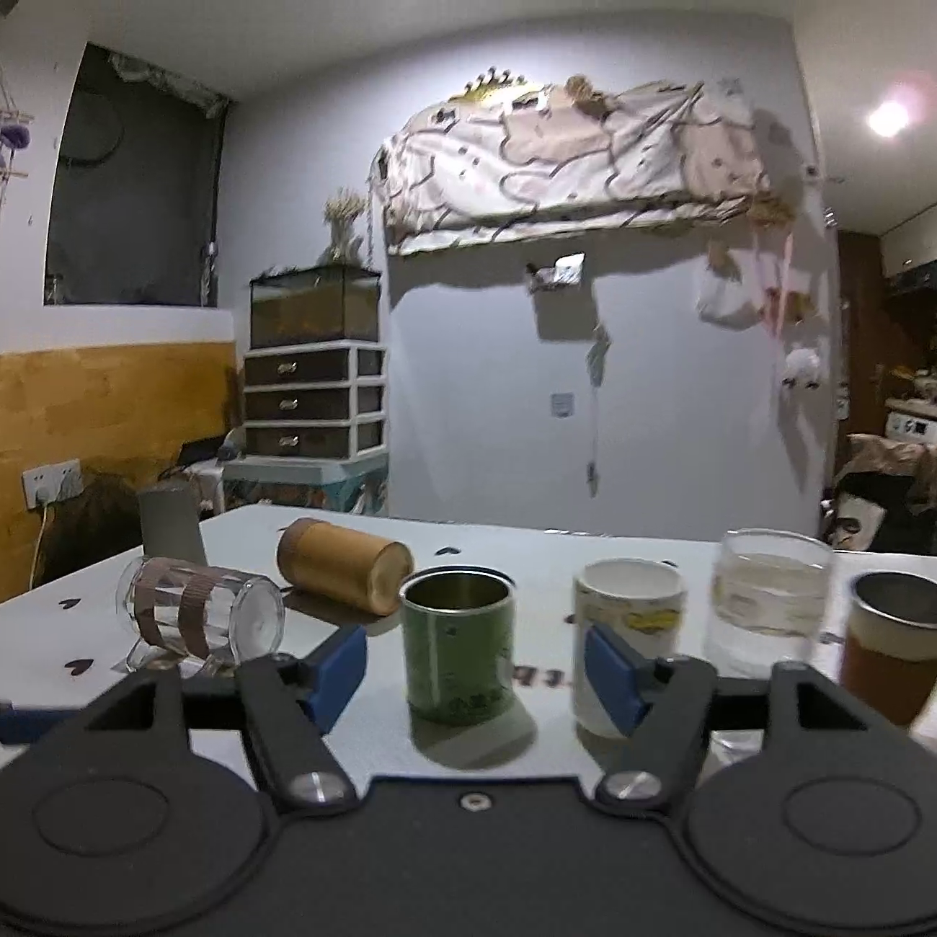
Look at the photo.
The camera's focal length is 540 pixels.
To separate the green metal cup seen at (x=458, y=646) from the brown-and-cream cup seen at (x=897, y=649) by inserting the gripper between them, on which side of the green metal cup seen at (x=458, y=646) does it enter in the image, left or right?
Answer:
Right
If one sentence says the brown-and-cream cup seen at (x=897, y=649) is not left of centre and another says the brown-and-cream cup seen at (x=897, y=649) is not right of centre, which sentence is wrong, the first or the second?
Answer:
The second
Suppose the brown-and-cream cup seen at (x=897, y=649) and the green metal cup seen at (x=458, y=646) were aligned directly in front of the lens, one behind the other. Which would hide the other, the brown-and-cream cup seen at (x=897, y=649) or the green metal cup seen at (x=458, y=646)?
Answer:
The brown-and-cream cup
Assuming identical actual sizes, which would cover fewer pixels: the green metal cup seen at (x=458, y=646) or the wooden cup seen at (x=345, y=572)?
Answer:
The wooden cup
